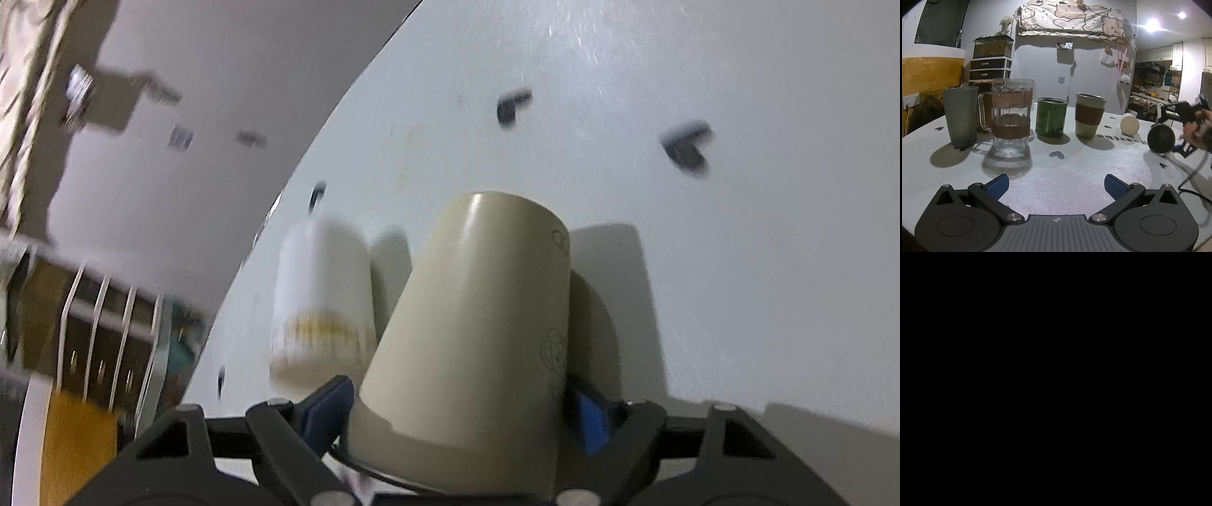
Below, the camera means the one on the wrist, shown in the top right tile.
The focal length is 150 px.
[INFO] more remote of the sleeved beige cup seen at (1090, 115) and the grey tumbler seen at (961, 116): the sleeved beige cup
[INFO] farther from lens, the white round table seen at (1076, 174) or the green tin seen at (1051, 117): the green tin
